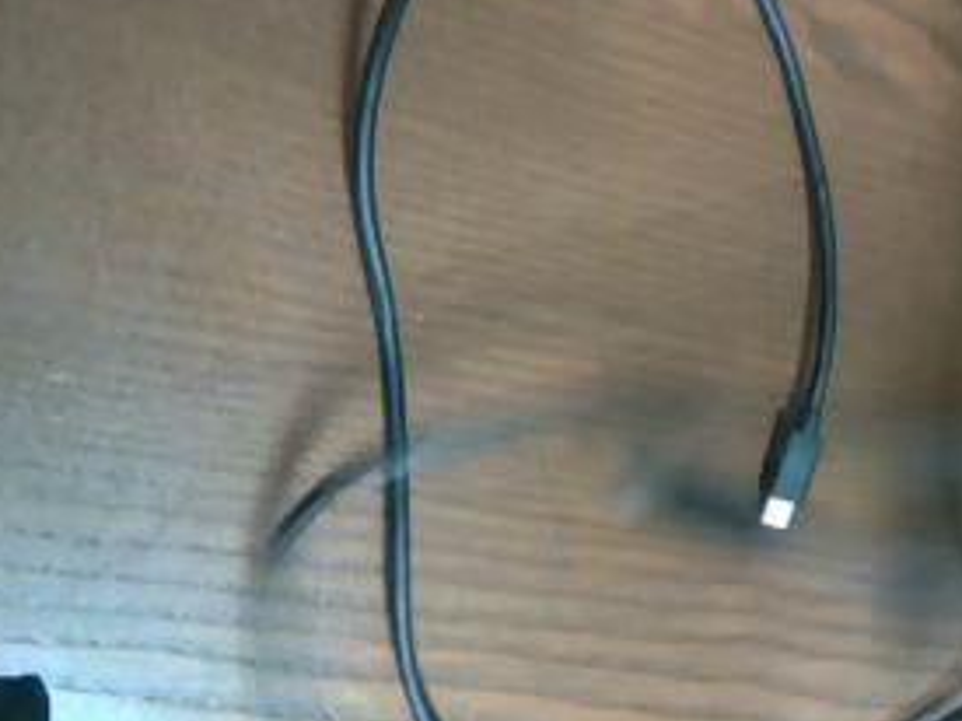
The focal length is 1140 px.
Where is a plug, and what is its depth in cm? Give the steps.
Location: (795, 446)
Opposite edges: (776, 525), (805, 409)
Size in pixels = √((805 - 776)² + (525 - 409)²) = 120 px
True size ≈ 3.3 cm
Distance = focal length · true size / size in pixels = 1140 · 3.3 / 120 = 31.4 cm
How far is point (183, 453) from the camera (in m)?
0.234
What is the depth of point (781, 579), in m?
0.317
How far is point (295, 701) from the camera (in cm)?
25.1
